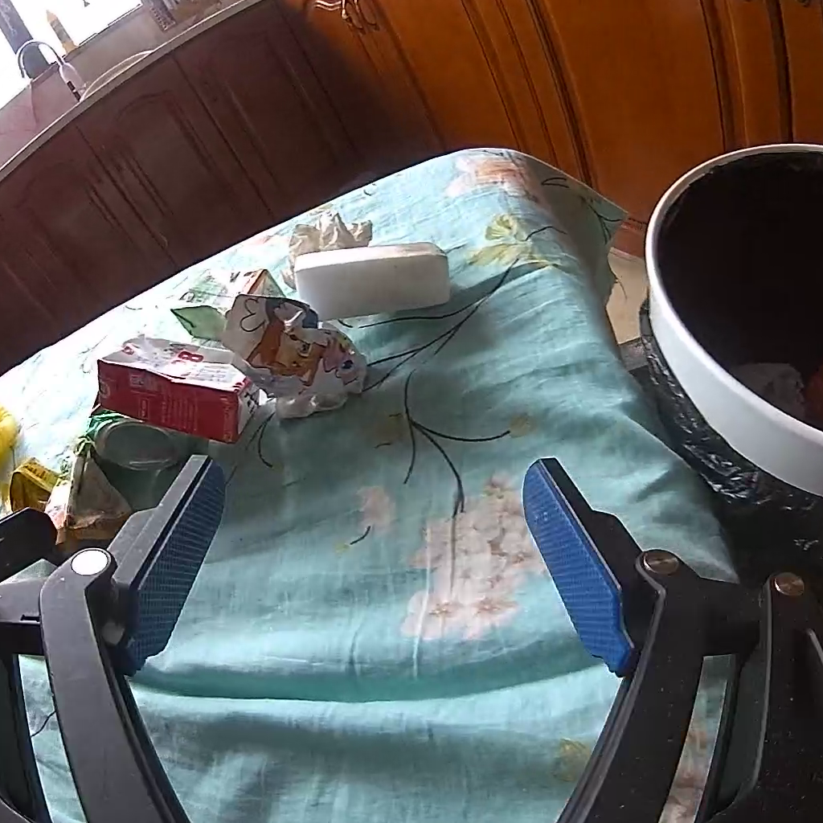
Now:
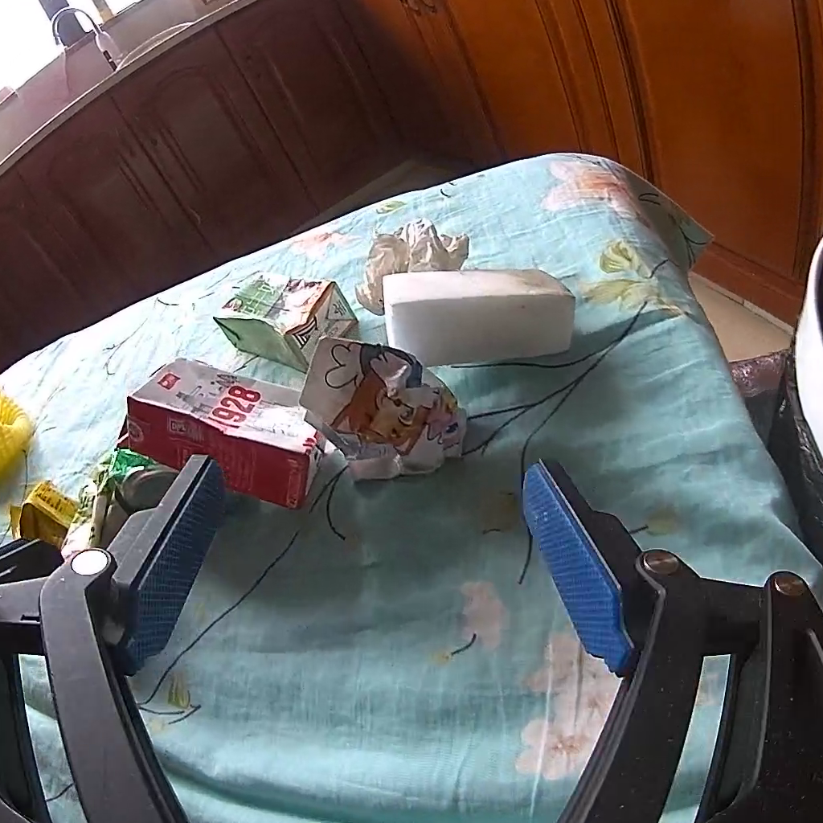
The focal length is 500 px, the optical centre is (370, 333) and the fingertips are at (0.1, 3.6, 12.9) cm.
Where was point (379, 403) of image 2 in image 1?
[281, 339]
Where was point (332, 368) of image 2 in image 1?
[245, 316]
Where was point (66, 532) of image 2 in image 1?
[49, 495]
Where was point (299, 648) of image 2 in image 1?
[235, 556]
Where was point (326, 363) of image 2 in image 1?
[240, 313]
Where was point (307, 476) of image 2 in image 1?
[239, 414]
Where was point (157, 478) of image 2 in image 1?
[124, 428]
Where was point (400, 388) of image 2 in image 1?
[296, 327]
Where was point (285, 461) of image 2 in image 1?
[219, 400]
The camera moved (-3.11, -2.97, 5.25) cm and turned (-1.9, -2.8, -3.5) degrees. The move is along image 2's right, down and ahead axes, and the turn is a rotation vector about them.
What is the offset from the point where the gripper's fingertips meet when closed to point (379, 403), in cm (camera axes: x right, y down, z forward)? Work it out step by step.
Same point in image 1: (281, 339)
Lens distortion: small
Corrected for the turn = (281, 339) rotated by (1.9, 2.8, 3.5) degrees = (306, 318)
Disparity in y = 318 - 403 = -85 px
Pixels from centre = 318 - 333 = -15 px
Depth = (focal length · move down - pixels from centre · move ahead) / disparity = (500 · (-2.97) - (-15) · 5.25) / (-85) = (-1485 - (-78.75)) / (-85) = -1406.25 / (-85) = 16.5 cm
Right of the camera = (x - centre x) · depth / focal length = (379 - 370) · 16.5 / 500 = 0.3 cm
Down from the camera = (y - centre y) · depth / focal length = (403 - 333) · 16.5 / 500 = 2.3 cm
Offset = (right, down, depth) - fingertips = (0.3, 2.3, 16.5) - (0.1, 3.6, 12.9) = (0.2, -1.3, 3.6) cm
Between the fingers? no
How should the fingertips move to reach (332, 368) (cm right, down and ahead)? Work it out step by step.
Same point in image 1: (245, 316)
Lens distortion: small
Corrected for the turn = (245, 316) rotated by (1.9, 2.8, 3.5) degrees = (272, 293)
Disparity in y = 293 - 368 = -75 px
Pixels from centre = 293 - 333 = -40 px
Depth = (focal length · move down - pixels from centre · move ahead) / disparity = (500 · (-2.97) - (-40) · 5.25) / (-75) = (-1485 - (-210)) / (-75) = -1275 / (-75) = 17.0 cm
Right of the camera = (x - centre x) · depth / focal length = (332 - 370) · 17.0 / 500 = -1.3 cm
Down from the camera = (y - centre y) · depth / focal length = (368 - 333) · 17.0 / 500 = 1.2 cm
Offset = (right, down, depth) - fingertips = (-1.3, 1.2, 17.0) - (0.1, 3.6, 12.9) = (-1.4, -2.4, 4.1) cm
Between the fingers? no
